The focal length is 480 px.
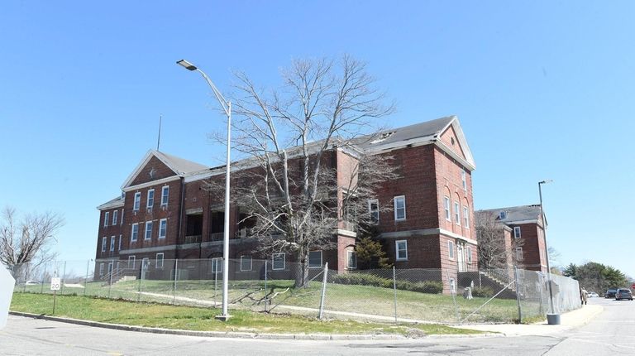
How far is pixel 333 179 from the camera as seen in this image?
115ft

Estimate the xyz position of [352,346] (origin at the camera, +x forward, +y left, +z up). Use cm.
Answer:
(1262, -93, -443)

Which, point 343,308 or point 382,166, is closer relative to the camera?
point 343,308

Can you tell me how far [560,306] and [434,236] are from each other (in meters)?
9.41

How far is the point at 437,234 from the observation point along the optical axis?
114 ft

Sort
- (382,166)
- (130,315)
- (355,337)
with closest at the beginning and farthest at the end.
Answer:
(355,337) < (130,315) < (382,166)

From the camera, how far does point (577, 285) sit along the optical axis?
38.1 m

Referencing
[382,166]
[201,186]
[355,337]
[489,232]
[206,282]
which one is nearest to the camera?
[355,337]

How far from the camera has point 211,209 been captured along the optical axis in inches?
1720

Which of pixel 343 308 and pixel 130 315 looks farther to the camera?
pixel 343 308

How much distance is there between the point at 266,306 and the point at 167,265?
24977 millimetres

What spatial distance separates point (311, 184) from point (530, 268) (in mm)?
45018

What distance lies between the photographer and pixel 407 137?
1532 inches

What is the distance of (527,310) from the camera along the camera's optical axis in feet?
77.4

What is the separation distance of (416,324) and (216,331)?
25.4 ft

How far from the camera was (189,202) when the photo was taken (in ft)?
151

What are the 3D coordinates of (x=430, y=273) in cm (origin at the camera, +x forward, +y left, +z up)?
(3353, -790, -668)

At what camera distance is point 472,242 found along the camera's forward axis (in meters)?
41.7

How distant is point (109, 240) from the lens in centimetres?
6334

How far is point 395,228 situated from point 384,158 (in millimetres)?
5490

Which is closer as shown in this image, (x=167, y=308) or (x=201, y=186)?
(x=167, y=308)

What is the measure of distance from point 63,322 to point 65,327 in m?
2.31

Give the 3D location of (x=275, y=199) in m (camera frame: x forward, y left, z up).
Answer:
(35.12, 3.06, -1.55)
